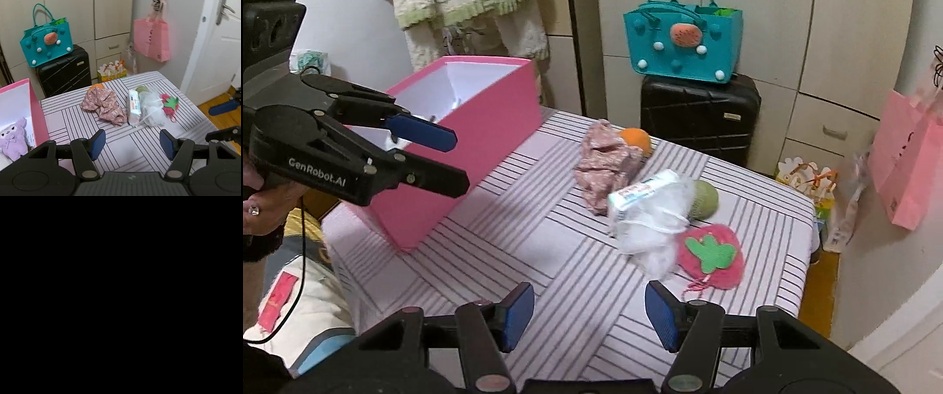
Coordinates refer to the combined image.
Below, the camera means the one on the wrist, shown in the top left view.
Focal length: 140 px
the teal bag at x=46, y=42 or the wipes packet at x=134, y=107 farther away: the teal bag
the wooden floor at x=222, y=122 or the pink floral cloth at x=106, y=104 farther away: the wooden floor
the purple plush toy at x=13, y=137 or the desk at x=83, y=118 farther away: the desk
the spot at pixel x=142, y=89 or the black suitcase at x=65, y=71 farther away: the black suitcase at x=65, y=71
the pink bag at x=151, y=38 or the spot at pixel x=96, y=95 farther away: the pink bag at x=151, y=38
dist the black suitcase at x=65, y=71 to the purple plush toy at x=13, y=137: 663 mm
